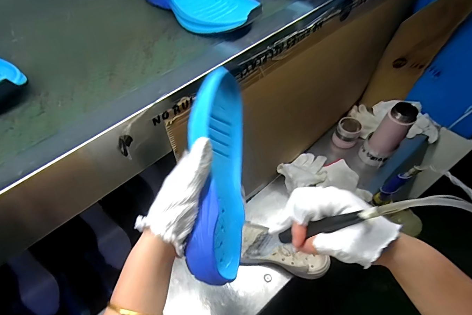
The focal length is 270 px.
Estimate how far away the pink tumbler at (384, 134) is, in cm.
71.0
